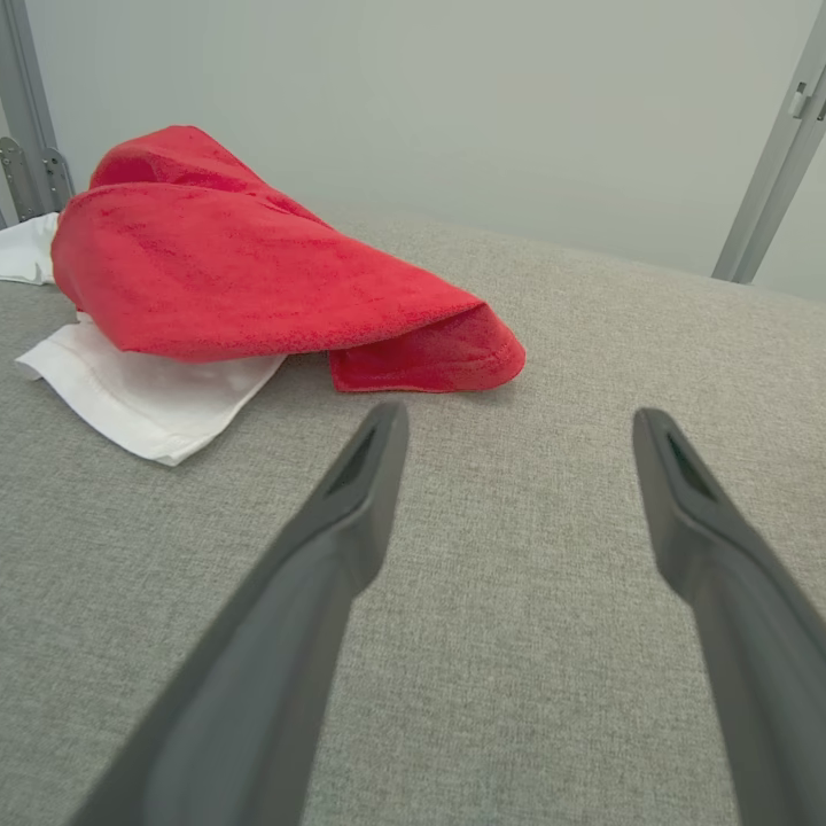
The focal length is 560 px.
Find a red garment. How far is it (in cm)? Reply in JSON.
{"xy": [203, 267], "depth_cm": 22.1}
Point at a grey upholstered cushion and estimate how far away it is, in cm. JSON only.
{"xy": [5, 566], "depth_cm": 17.8}
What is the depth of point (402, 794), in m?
0.153
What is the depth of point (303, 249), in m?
0.234
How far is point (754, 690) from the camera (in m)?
0.060
